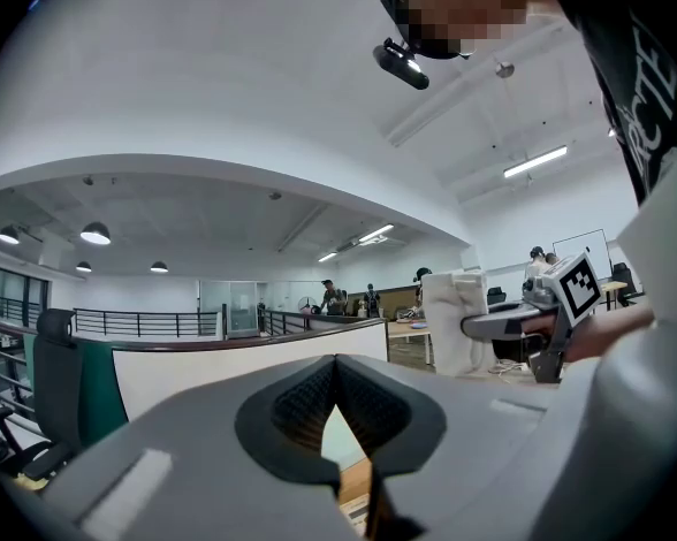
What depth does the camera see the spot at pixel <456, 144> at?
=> about 2.32 m
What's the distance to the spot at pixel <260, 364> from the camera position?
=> about 0.88 m
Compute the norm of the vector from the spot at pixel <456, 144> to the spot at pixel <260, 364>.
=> about 4.02 m
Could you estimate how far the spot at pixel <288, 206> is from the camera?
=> about 3.65 m
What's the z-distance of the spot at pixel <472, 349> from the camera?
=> about 0.18 m
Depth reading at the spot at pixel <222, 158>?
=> about 0.93 m
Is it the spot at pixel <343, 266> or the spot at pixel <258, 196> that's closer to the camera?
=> the spot at pixel <258, 196>
